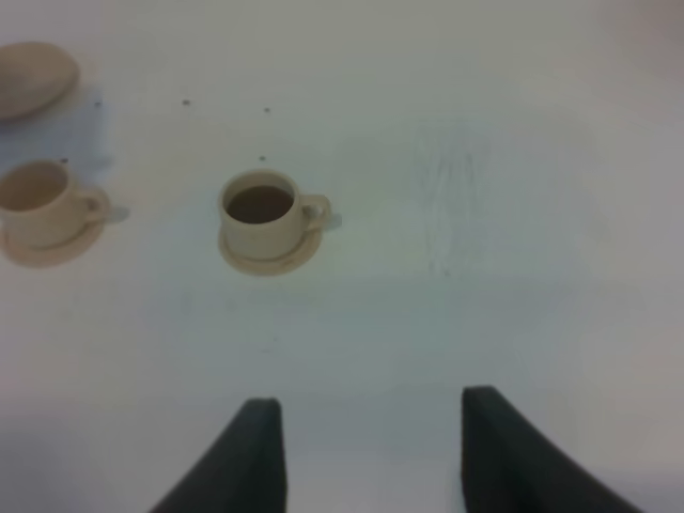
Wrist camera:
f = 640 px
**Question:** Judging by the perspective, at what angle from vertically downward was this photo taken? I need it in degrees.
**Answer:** 38 deg

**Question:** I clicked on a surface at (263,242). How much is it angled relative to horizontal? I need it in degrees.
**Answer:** 88 deg

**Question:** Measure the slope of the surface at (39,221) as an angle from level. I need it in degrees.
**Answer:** 89 deg

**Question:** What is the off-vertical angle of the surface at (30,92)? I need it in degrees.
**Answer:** 69 deg

